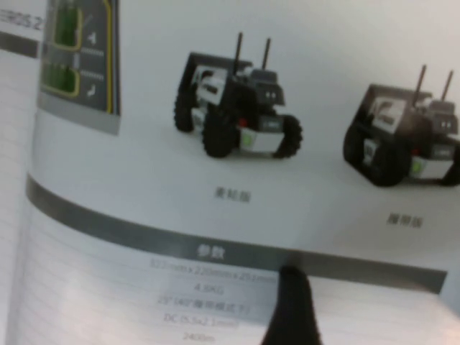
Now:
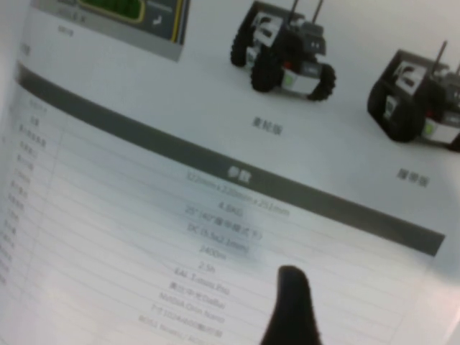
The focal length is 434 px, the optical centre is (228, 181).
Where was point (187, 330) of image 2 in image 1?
out of view
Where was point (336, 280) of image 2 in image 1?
out of view
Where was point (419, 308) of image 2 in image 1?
out of view
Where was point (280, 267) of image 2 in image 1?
on the gripper
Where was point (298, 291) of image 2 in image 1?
on the gripper
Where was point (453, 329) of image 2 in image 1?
out of view
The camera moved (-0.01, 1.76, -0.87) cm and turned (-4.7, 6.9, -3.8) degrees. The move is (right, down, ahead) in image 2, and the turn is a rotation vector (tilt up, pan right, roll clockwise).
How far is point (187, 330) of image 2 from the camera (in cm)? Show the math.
In image 1: out of view, so can't triangulate
Depth ≈ 16.1 cm
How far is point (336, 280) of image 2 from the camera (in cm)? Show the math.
In image 1: out of view, so can't triangulate
Depth ≈ 14.9 cm
